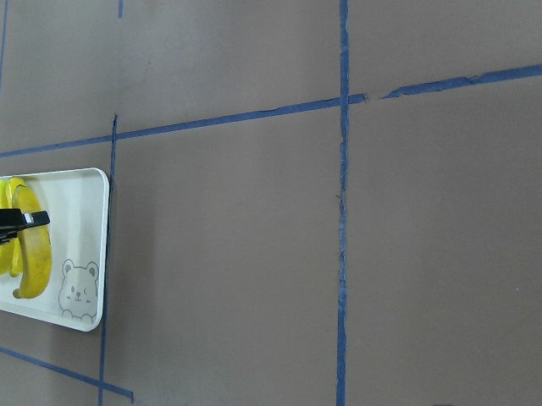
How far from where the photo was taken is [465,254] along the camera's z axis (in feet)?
1.216

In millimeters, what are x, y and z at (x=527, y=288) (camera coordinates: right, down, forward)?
(225, 77, 344)

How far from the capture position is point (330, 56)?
45.7 centimetres

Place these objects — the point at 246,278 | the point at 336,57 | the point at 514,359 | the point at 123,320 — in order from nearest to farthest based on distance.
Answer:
the point at 514,359, the point at 336,57, the point at 246,278, the point at 123,320

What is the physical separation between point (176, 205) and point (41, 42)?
51.9 cm

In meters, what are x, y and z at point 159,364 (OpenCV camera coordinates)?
(-0.161, 0.233, 0.560)

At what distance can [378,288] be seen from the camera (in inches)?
16.15

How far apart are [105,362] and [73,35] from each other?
588mm

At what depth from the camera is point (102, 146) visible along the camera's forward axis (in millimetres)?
662

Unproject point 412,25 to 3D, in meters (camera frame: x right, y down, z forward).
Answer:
(0.147, -0.186, 0.412)

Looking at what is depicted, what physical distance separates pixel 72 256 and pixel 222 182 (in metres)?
0.343

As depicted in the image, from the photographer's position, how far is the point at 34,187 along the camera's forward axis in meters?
0.759

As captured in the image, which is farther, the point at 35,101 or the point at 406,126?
the point at 35,101

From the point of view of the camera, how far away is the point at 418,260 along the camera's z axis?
391 millimetres

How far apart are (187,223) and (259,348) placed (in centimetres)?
19.6

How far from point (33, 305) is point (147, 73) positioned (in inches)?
19.05

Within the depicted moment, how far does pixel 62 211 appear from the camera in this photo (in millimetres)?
705

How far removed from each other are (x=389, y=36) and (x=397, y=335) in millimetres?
315

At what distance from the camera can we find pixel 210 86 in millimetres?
549

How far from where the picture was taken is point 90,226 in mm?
659

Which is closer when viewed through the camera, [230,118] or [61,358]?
[230,118]

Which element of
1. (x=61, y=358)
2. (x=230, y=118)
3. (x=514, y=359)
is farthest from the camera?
(x=61, y=358)

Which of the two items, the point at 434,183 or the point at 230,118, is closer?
the point at 434,183
